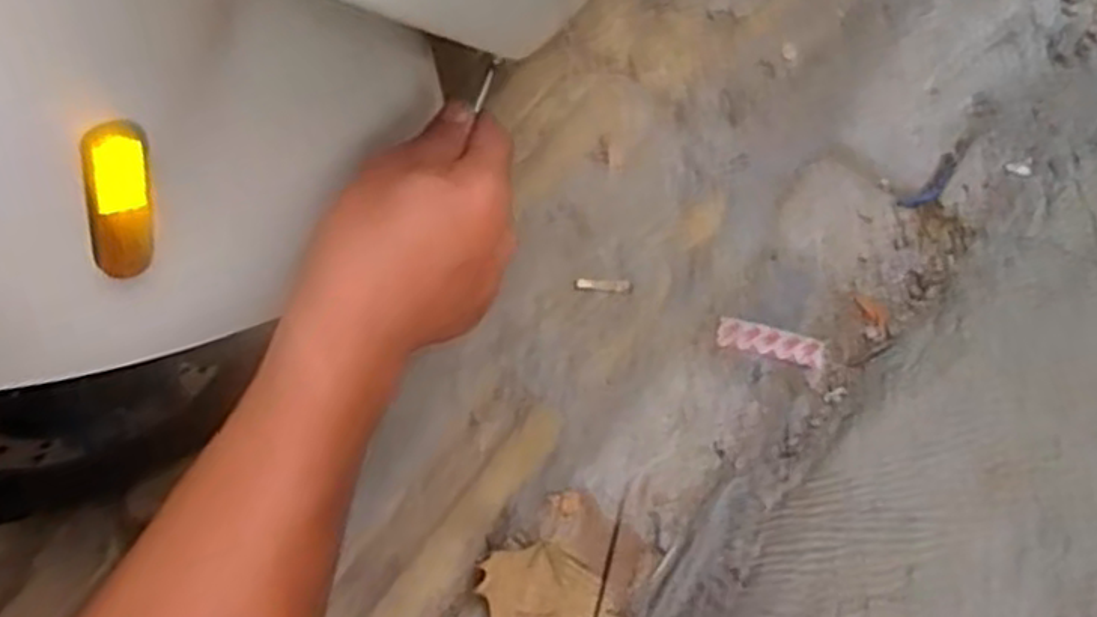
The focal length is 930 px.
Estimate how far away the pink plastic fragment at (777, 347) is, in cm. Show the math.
Edge pixels: (716, 329), (826, 356)
Actual size ≈ 8.4 cm
Size in pixels = √((826 - 716)² + (356 - 329)²) = 113 px
Depth = focal length · actual size / size in pixels = 930 · 8.4 / 113 = 69.1 cm
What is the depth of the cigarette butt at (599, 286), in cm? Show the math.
Edge pixels: (574, 285), (632, 287)
Actual size ≈ 4.4 cm
Size in pixels = √((632 - 574)² + (287 - 285)²) = 58 px
Depth = focal length · actual size / size in pixels = 930 · 4.4 / 58 = 70.6 cm
